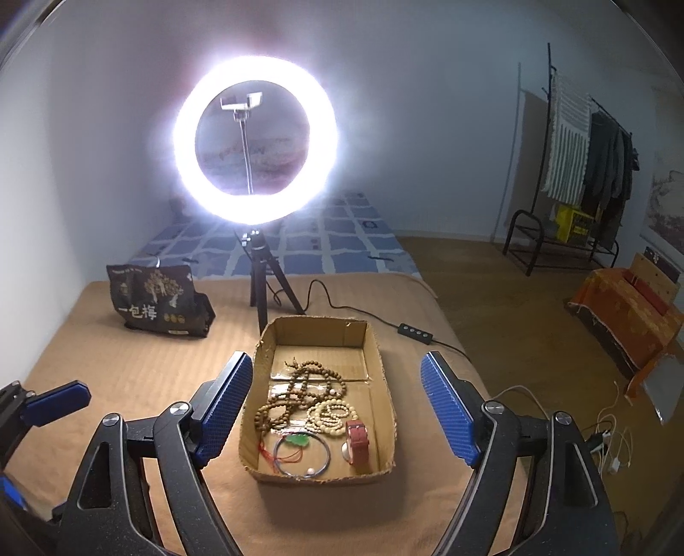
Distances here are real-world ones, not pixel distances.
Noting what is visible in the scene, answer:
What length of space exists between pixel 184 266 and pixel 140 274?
0.11m

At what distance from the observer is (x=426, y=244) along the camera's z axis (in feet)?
5.69

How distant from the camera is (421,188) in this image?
5.394 feet

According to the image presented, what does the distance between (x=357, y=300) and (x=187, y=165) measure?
1.445ft

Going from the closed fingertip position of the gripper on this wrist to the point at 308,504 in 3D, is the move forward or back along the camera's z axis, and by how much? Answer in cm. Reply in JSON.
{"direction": "forward", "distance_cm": 9.9}

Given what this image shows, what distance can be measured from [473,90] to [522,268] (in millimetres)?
1283

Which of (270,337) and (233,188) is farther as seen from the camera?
(270,337)

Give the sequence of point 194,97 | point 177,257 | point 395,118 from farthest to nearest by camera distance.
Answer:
point 395,118 → point 177,257 → point 194,97

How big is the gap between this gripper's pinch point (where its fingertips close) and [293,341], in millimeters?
333

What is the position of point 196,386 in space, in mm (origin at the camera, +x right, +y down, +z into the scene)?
(-226, 165, 361)

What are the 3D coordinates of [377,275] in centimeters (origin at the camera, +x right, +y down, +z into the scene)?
(10.6, -2.3, 68.2)

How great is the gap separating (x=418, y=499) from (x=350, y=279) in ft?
1.68

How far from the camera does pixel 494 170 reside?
155.8cm

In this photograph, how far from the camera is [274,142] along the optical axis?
1.067ft

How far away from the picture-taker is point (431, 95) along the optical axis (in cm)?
128.1

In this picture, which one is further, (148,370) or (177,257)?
(177,257)

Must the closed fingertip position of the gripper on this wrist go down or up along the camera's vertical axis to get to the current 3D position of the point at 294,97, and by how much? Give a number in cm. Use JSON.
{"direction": "up", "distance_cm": 28.5}

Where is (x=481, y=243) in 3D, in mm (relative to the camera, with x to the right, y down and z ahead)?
(1120, -312, 1807)

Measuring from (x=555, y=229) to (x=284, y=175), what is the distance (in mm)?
1983

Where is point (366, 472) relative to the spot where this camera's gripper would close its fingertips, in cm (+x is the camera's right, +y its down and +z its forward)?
(3.6, 19.5, 13.4)

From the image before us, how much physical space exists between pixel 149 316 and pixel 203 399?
0.48 m

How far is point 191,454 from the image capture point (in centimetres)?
5.7

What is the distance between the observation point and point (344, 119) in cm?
138.1

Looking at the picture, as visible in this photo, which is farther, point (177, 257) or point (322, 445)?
point (177, 257)

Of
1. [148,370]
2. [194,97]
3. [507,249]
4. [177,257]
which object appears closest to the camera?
[194,97]

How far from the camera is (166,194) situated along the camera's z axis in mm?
996

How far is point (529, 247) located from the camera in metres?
1.82
